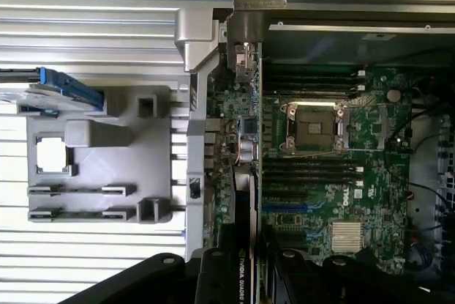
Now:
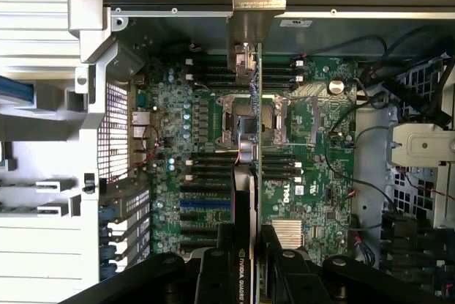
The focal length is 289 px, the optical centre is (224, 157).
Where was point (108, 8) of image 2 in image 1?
[216, 21]
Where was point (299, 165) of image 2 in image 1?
[360, 169]
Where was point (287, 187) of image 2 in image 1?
[347, 190]
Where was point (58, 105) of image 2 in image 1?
[122, 111]
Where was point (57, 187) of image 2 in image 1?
[122, 192]
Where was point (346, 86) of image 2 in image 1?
[403, 94]
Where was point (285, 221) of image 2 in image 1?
[345, 223]
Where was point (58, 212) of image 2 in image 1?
[123, 216]
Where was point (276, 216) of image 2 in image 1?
[336, 219]
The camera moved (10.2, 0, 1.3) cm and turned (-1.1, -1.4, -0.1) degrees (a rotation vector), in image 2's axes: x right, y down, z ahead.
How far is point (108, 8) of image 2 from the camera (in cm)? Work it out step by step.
In image 1: (216, 21)
Lens distortion: small
With the camera's turn undone = (216, 21) rotated by (1.1, 1.4, 0.1) degrees = (223, 14)
Shift in x = 223 - 108 = 115 px
Pixels from centre = 223 - 224 = -1 px
Depth = (focal length · move right - pixels from centre · move ahead) / shift = (289 · 10.2 - (-1) · 1.3) / 115 = (2947.8 - (-1.3)) / 115 = 2949.1 / 115 = 25.6 cm
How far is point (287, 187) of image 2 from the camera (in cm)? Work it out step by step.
In image 1: (347, 190)
Lens distortion: small
With the camera's turn undone = (347, 190) rotated by (1.1, 1.4, 0.1) degrees = (355, 185)
Shift in x = 355 - 287 = 68 px
Pixels from centre = 355 - 224 = 131 px
Depth = (focal length · move right - pixels from centre · move ahead) / shift = (289 · 10.2 - 131 · 1.3) / 68 = (2947.8 - 170.3) / 68 = 2777.5 / 68 = 40.8 cm
